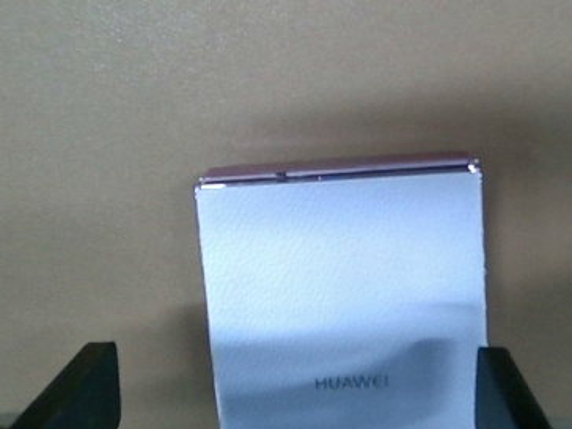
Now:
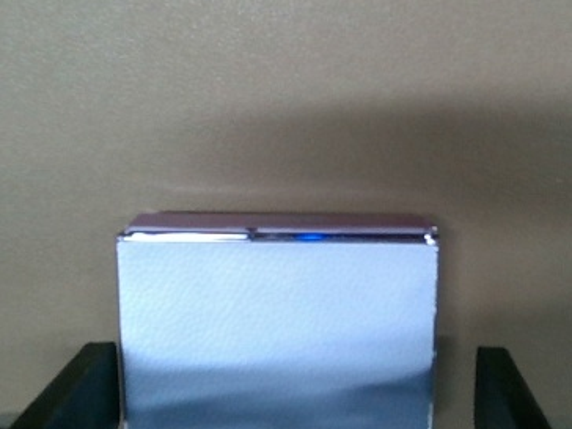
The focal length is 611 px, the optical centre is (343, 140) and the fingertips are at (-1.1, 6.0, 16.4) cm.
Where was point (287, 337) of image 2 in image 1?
[352, 265]
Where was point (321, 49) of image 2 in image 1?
[363, 11]
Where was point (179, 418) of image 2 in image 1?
[259, 360]
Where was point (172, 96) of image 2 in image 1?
[234, 63]
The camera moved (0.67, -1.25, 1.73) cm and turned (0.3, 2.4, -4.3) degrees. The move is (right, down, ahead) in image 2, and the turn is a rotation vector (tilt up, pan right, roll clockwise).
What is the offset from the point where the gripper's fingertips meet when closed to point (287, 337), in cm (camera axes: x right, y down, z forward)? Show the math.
Match in image 1: (352, 265)
Lens distortion: small
Without the rotation = (352, 265) rotated by (-0.3, -2.4, 4.3) degrees = (317, 268)
Parallax in y = 268 − 337 = -69 px
Pixels from centre = 268 − 140 = 128 px
Depth = (focal length × move down − pixels from centre × move ahead) / parallax = (611 × (-1.25) − 128 × 1.73) / (-69) = (-763.75 − 221.44) / (-69) = -985.19 / (-69) = 14.3 cm
Right of the camera = (x − centre x) × depth / focal length = (287 − 343) × 14.3 / 611 = -1.3 cm
Down from the camera = (y − centre y) × depth / focal length = (337 − 140) × 14.3 / 611 = 4.6 cm
From the fingertips = (right, down, depth) − fingertips = (-1.3, 4.6, 14.3) − (-1.1, 6.0, 16.4) = (-0.2, -1.4, -2.1) cm
Between the fingers? maybe
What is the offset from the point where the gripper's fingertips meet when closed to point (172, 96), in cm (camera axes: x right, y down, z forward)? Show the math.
Match in image 1: (234, 63)
Lens distortion: small
Without the rotation = (234, 63) rotated by (-0.3, -2.4, 4.3) degrees = (214, 57)
Parallax in x = 214 − 172 = 42 px
Pixels from centre = 214 − 343 = -129 px
Depth = (focal length × move right − pixels from centre × move ahead) / parallax = (611 × 0.67 − (-129) × 1.73) / 42 = (409.37 − (-223.17)) / 42 = 632.54 / 42 = 15.1 cm
Right of the camera = (x − centre x) × depth / focal length = (172 − 343) × 15.1 / 611 = -4.2 cm
Down from the camera = (y − centre y) × depth / focal length = (96 − 140) × 15.1 / 611 = -1.1 cm
From the fingertips = (right, down, depth) − fingertips = (-4.2, -1.1, 15.1) − (-1.1, 6.0, 16.4) = (-3.1, -7.1, -1.3) cm
Between the fingers? no
